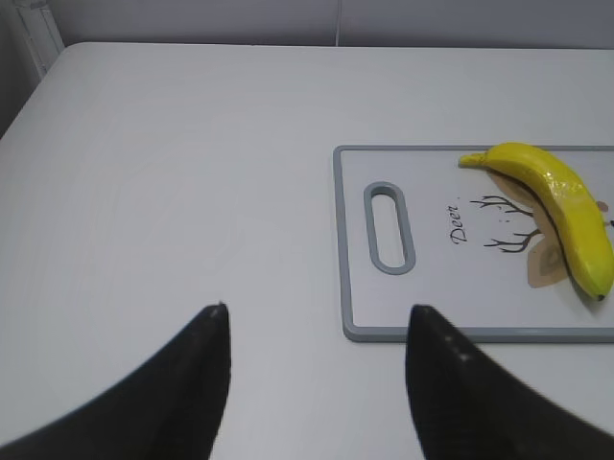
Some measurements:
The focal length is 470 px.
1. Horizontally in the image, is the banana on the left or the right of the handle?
right
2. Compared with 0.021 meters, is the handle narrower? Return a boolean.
False
